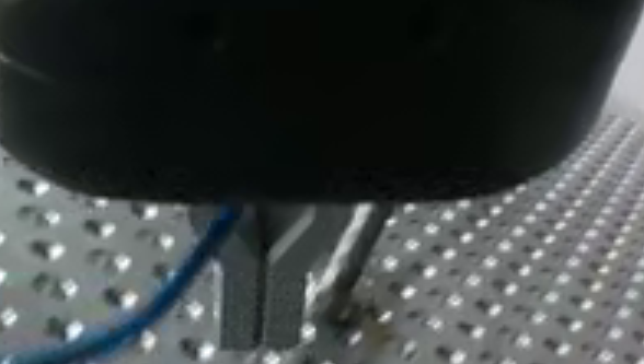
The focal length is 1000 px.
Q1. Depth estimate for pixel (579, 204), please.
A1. 407mm

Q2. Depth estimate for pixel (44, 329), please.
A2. 182mm

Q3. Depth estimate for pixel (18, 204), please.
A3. 219mm

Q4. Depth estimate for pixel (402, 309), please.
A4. 256mm

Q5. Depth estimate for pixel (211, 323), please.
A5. 209mm

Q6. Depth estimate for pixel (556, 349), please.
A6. 278mm

